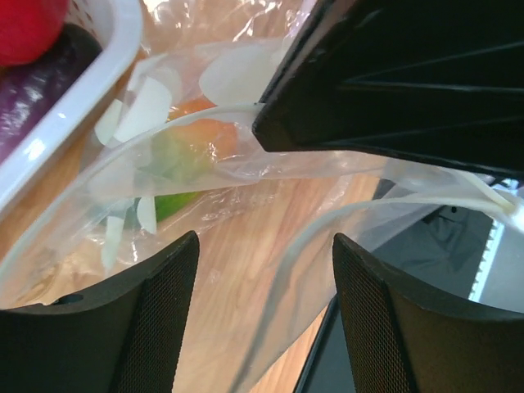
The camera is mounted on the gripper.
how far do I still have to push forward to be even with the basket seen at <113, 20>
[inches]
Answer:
3.7 inches forward.
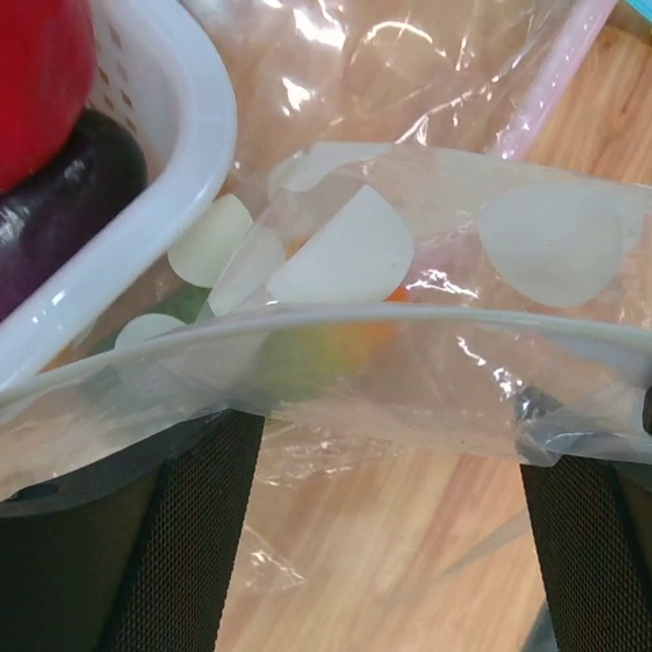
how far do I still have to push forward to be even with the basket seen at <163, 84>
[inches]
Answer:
2.2 inches forward.
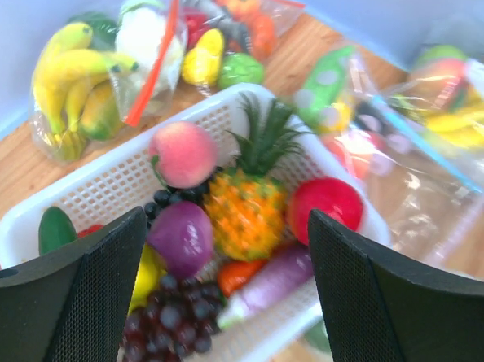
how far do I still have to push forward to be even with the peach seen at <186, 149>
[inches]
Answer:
6.0 inches forward.
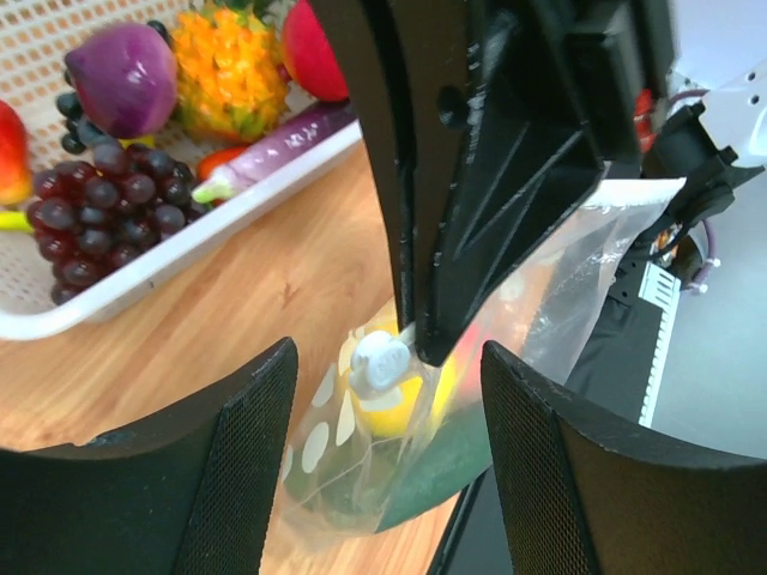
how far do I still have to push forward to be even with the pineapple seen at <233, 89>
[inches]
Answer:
10.4 inches forward.
